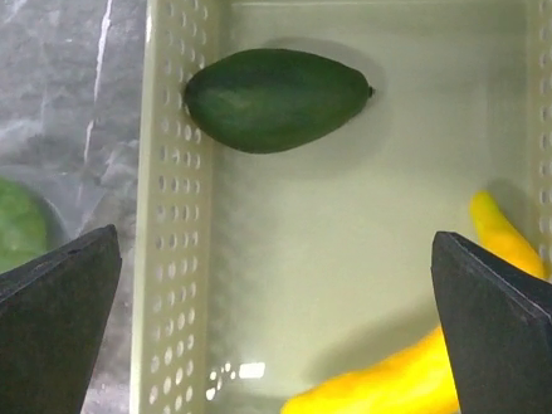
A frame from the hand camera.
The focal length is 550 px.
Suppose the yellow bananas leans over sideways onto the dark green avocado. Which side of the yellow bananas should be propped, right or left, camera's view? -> left
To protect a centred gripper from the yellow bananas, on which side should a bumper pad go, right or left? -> right
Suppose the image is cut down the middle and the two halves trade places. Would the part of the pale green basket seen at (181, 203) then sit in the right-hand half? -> yes
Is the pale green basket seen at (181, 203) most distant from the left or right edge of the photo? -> right
